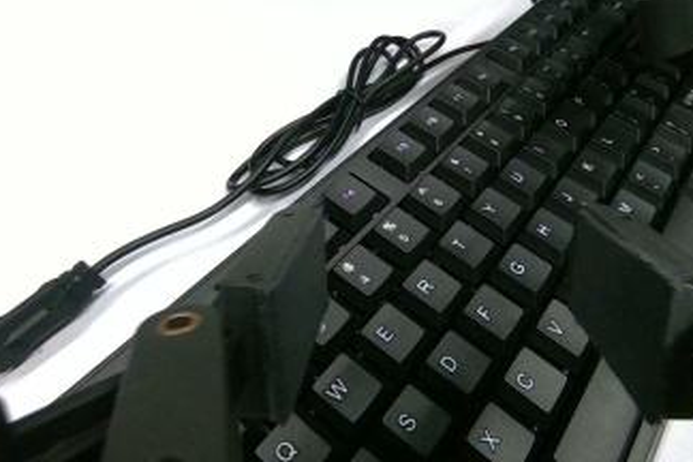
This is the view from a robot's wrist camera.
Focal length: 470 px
<question>I'd like to know the width of the letter key at pixel (458, 270). Measure in centimetres. Answer in JSON.</question>
<answer>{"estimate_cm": 1.5}</answer>
<question>Along the viewing direction, how far away is the letter key at pixel (458, 270) in centimetres? Answer in JSON.</question>
<answer>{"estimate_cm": 14.6}</answer>
